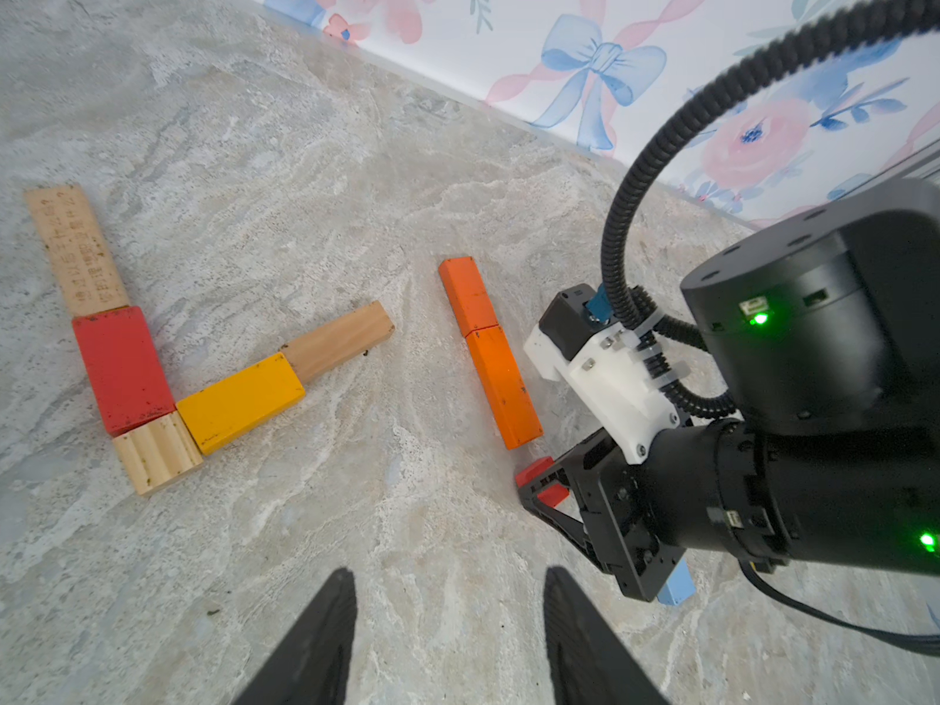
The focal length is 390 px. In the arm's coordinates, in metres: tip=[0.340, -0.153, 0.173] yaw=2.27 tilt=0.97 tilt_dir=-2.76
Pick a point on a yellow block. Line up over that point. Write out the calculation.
Yellow block: pixel (231, 407)
Spot straight below the gripper: (336, 565)
Gap right in the image ≈ -0.069 m
Gap up in the image ≈ 0.075 m
Image right, in the arm's axes = (cos(yaw), sin(yaw)) = (cos(2.27), sin(2.27)) = (-0.644, 0.765)
Image up, in the arm's axes = (-sin(yaw), cos(yaw)) = (-0.765, -0.644)
Move = gap right × image right + gap up × image up = -0.069 × (-0.644, 0.765) + 0.075 × (-0.765, -0.644) = (-0.013, -0.101) m
New position = tip + move = (0.340, -0.153) + (-0.013, -0.101) = (0.327, -0.254) m
Distance to move = √((-0.013)² + (-0.101)²) = 0.102 m
Lined up to begin with (within 0.02 m)? 0.102 ≥ 0.02, so no
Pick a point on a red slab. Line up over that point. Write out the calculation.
Red slab: pixel (114, 336)
Spot straight below the gripper: (336, 565)
Gap right in the image ≈ -0.130 m
Gap up in the image ≈ 0.103 m
Image right, in the arm's axes = (cos(yaw), sin(yaw)) = (cos(2.27), sin(2.27)) = (-0.644, 0.765)
Image up, in the arm's axes = (-sin(yaw), cos(yaw)) = (-0.765, -0.644)
Move = gap right × image right + gap up × image up = -0.130 × (-0.644, 0.765) + 0.103 × (-0.765, -0.644) = (0.005, -0.166) m
New position = tip + move = (0.340, -0.153) + (0.005, -0.166) = (0.345, -0.319) m
Distance to move = √(0.005² + (-0.166)²) = 0.166 m
Lined up to begin with (within 0.02 m)? 0.166 ≥ 0.02, so no
